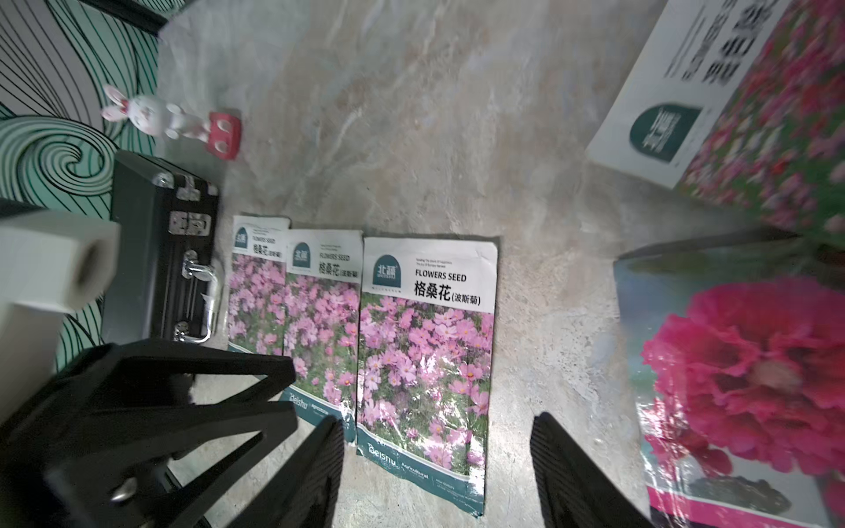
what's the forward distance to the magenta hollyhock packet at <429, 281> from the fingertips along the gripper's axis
12.2 cm

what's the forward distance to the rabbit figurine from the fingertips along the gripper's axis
30.0 cm

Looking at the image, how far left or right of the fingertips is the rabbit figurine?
left: 31.1 cm

